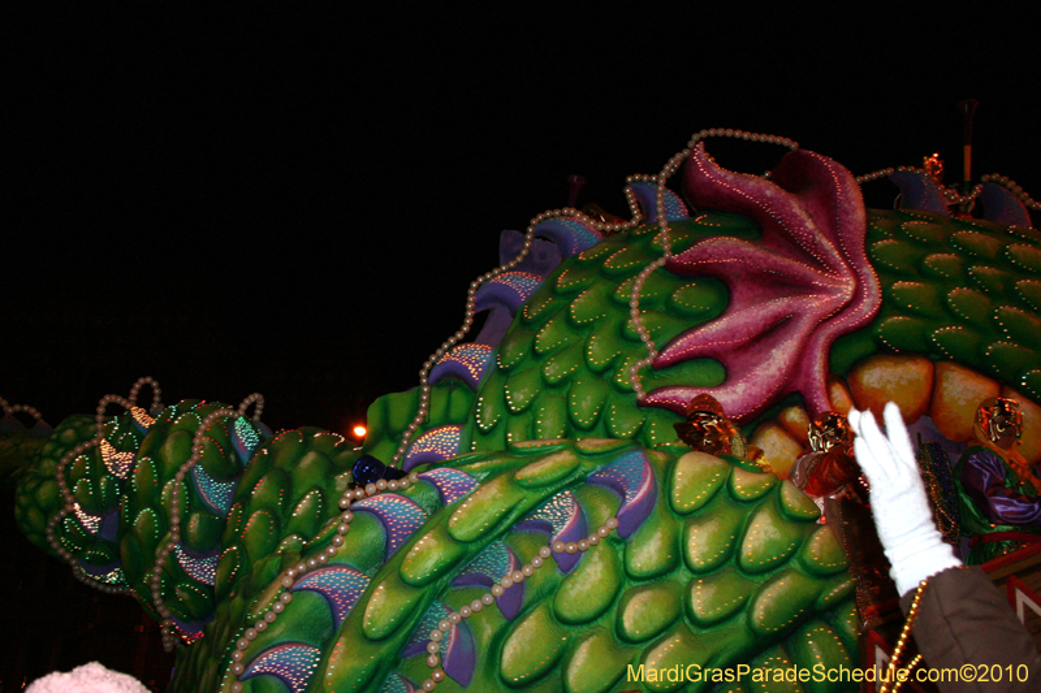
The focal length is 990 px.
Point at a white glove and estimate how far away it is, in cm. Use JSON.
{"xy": [899, 499], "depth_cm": 123.5}
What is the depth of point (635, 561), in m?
1.463
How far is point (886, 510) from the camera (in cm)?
123.6
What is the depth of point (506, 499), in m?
1.497
